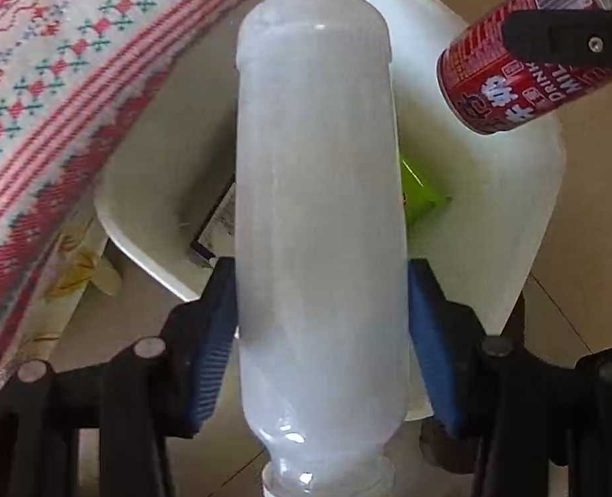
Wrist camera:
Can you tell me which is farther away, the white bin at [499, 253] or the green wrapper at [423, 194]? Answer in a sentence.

Of the two, the white bin at [499, 253] and the green wrapper at [423, 194], the farther is the green wrapper.

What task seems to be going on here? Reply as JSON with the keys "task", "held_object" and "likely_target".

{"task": "putting an empty bottle into a bin", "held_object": "cloudy clear bottle", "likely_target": "white bin"}

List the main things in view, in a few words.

Bottle, bin, red can, patterned cloth, gripper fingers

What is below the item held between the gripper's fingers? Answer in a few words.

A white bin

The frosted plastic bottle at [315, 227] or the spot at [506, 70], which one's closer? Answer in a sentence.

Of the spot at [506, 70] and the frosted plastic bottle at [315, 227], nearest the camera position is the frosted plastic bottle at [315, 227].

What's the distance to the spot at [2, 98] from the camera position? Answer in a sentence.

The estimated depth of the spot at [2, 98] from the camera is 0.114m.

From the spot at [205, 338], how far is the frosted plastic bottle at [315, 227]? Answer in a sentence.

Measured in 3D, the distance from the spot at [205, 338] to the frosted plastic bottle at [315, 227] is 0.036m.

